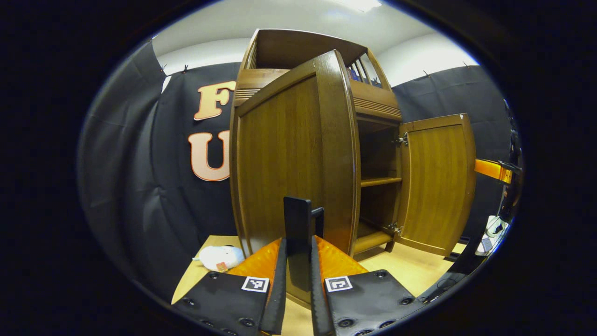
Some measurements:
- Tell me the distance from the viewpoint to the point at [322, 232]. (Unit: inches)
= 6.0
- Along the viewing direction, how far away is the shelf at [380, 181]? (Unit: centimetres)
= 41.3
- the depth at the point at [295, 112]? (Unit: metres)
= 0.185
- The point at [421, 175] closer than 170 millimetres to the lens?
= no
